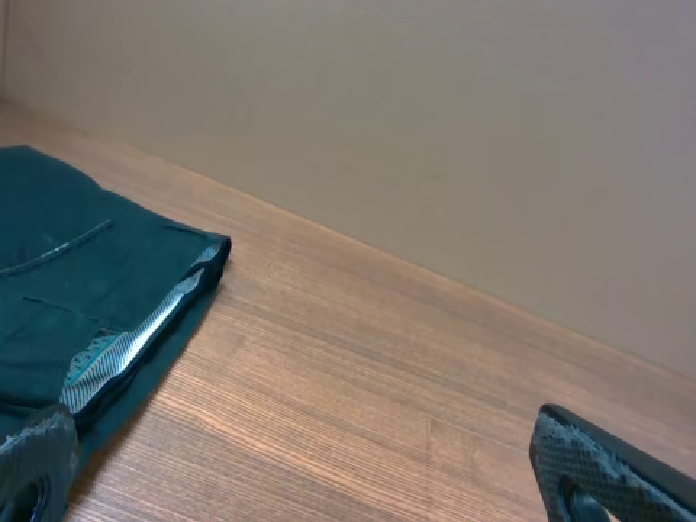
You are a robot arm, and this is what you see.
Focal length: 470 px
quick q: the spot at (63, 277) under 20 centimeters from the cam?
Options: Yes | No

No

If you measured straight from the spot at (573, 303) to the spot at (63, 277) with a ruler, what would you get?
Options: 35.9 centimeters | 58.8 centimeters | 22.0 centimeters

58.8 centimeters

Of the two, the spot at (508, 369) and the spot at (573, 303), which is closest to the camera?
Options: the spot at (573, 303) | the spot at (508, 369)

the spot at (508, 369)

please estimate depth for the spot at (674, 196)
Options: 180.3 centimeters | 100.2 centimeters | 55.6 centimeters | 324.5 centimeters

55.6 centimeters

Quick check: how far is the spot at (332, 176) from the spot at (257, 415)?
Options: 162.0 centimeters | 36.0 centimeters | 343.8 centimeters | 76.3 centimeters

36.0 centimeters

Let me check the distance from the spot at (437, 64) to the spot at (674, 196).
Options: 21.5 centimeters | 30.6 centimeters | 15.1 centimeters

30.6 centimeters

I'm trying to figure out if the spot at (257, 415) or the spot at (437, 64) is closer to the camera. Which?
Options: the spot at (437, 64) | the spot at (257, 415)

the spot at (257, 415)

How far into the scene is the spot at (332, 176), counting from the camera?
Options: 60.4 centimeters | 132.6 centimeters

60.4 centimeters

